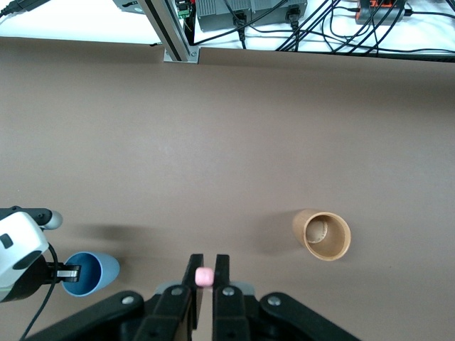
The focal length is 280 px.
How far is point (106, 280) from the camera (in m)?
0.562
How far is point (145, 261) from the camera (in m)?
0.612
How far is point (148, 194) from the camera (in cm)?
62.2
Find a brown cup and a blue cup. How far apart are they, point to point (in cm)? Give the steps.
Brown cup: at (323, 231), depth: about 57.1 cm
Blue cup: at (104, 270), depth: about 55.2 cm
Difference across the image: about 45.3 cm
Depth difference = 57.1 - 55.2 = 1.9 cm
Distance = sqrt(difference across the image^2 + depth difference^2) = sqrt(45.3^2 + 1.9^2) = 45.3 cm
